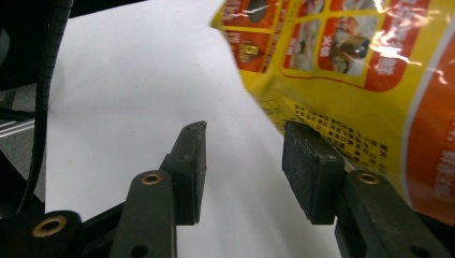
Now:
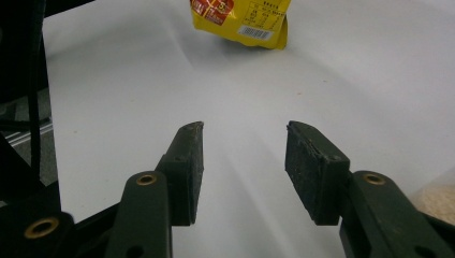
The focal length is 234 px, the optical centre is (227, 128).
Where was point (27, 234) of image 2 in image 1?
on the gripper
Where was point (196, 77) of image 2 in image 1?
[206, 112]
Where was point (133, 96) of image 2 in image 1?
[137, 125]
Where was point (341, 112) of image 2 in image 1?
hidden
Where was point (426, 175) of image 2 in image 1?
out of view
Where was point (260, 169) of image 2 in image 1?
[268, 232]
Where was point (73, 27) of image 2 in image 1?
[81, 36]
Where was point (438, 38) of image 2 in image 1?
out of view
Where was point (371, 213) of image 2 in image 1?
on the gripper
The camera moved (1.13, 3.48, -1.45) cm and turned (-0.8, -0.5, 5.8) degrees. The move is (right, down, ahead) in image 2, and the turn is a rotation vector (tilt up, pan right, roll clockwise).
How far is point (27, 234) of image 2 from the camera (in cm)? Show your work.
In image 1: it moves with the camera, so can't triangulate
Estimated depth ≈ 5.3 cm
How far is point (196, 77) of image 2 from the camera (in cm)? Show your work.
In image 1: (206, 112)
Lens distortion: small
With the camera's turn undone = (206, 112) rotated by (0.8, 0.5, -5.8) degrees = (206, 111)
Parallax in y = 111 - 77 = 34 px
Pixels from centre = 111 - 128 = -17 px
Depth = (focal length · move down - pixels from centre · move ahead) / parallax = (234 · 3.48 - (-17) · (-1.45)) / 34 = (814.32 - 24.65) / 34 = 789.67 / 34 = 23.2 cm
